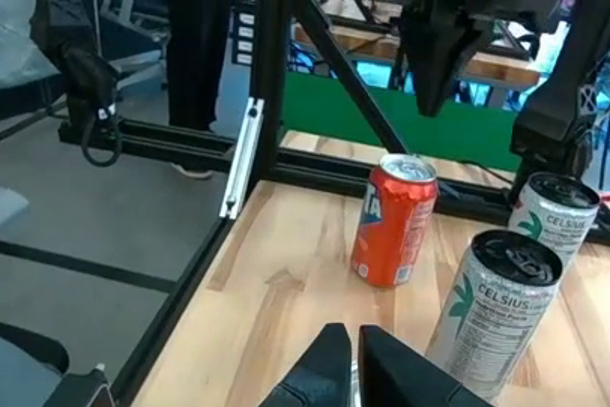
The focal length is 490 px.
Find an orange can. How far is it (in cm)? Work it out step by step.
Location: (395, 218)
Edges: (379, 285), (410, 155)
Span in the image = √((410 - 379)² + (285 - 155)²) = 134 px
Actual span ≈ 13.1 cm
Depth = focal length · actual span / span in the image = 490 · 13.1 / 134 = 47.9 cm
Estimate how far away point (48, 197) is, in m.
2.110
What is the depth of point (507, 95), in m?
1.531
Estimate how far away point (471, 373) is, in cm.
31.0
